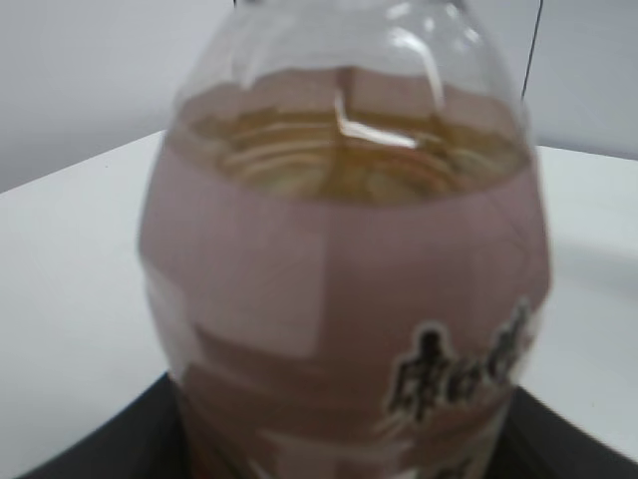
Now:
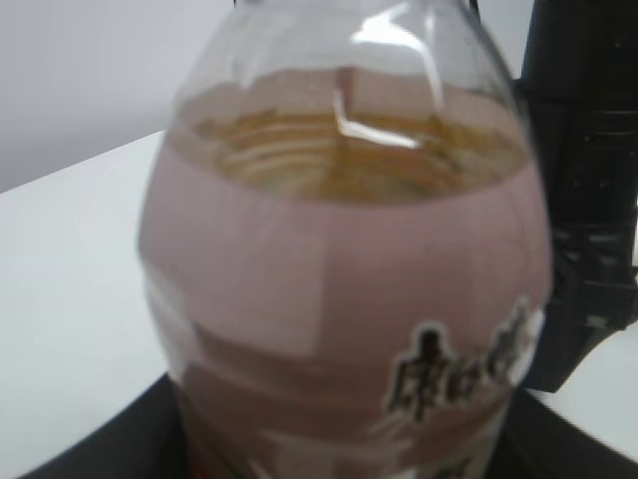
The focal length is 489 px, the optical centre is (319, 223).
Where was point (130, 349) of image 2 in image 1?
[129, 348]
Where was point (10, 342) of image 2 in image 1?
[9, 341]
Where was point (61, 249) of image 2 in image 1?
[60, 248]
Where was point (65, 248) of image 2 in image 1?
[64, 247]
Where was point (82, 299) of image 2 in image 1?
[81, 298]
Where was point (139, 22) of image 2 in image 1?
[139, 22]
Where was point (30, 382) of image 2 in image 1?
[29, 381]
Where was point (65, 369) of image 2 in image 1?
[64, 368]
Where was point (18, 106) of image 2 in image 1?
[18, 105]
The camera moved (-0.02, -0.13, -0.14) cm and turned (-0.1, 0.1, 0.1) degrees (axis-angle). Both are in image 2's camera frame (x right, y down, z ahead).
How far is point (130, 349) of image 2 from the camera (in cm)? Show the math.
In image 1: (129, 348)
Lens distortion: small
Corrected for the turn = (129, 348) rotated by (0.1, -0.1, -0.1) degrees = (128, 348)
Parallax in x = 128 - 130 = -2 px, too small to triangulate
Depth by eye ~ 25.0 cm
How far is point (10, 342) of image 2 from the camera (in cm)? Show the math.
In image 1: (9, 341)
Lens distortion: small
Corrected for the turn = (9, 341) rotated by (0.1, -0.1, -0.1) degrees = (8, 341)
Parallax in x = 8 - 10 = -2 px, too small to triangulate
Depth by eye ~ 25.2 cm
